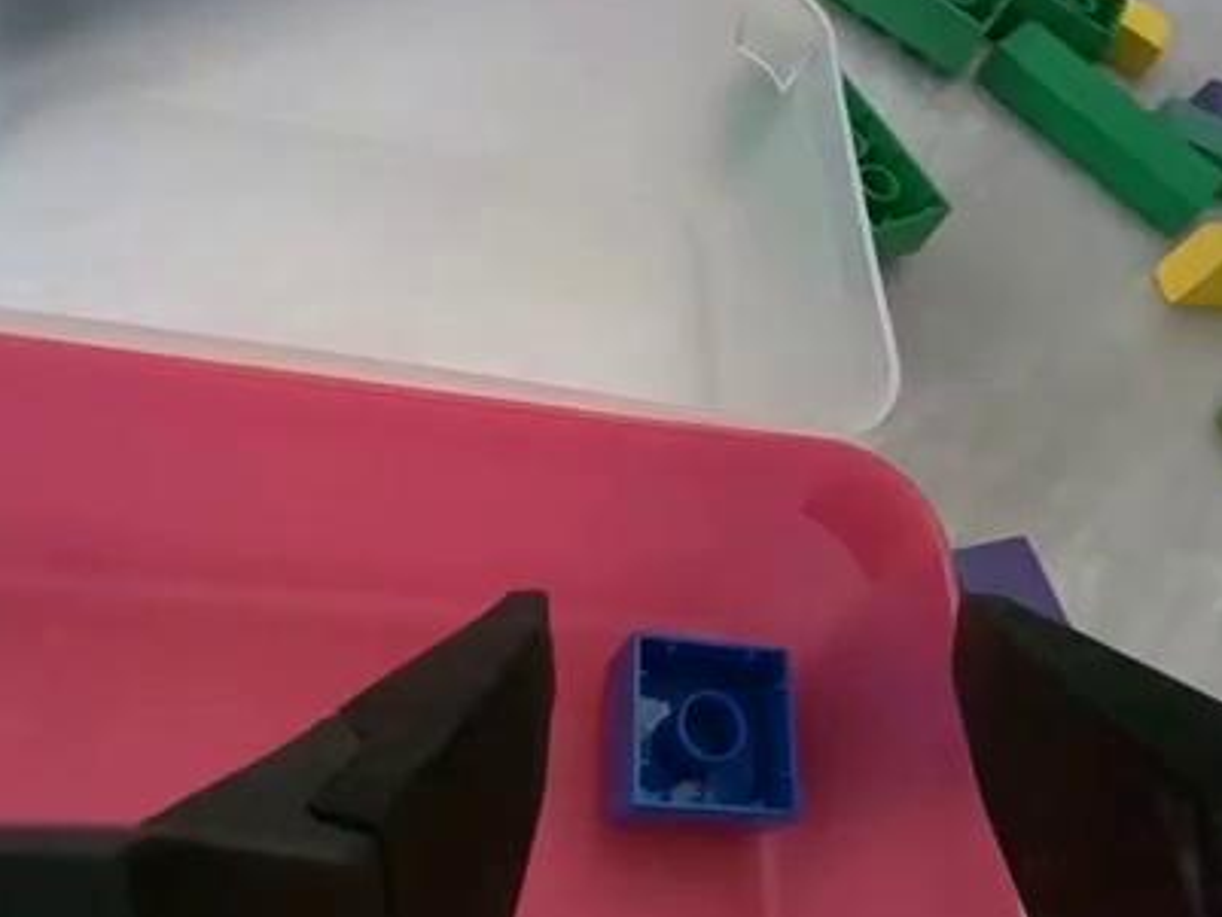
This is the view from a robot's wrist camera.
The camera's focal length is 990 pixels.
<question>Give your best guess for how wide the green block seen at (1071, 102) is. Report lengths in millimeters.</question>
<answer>My estimate is 31 millimeters.</answer>
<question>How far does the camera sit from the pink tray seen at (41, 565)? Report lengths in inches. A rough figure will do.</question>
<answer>Looks like 7 inches.</answer>
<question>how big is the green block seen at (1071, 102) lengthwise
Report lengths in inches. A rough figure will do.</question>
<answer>Approximately 4 inches.</answer>
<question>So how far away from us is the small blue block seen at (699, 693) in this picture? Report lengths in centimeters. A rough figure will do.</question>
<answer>Roughly 18 centimeters.</answer>
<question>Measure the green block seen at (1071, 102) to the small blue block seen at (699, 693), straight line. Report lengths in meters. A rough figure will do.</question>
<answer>About 0.27 meters.</answer>
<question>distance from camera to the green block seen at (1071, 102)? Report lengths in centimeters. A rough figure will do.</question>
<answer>Approximately 34 centimeters.</answer>
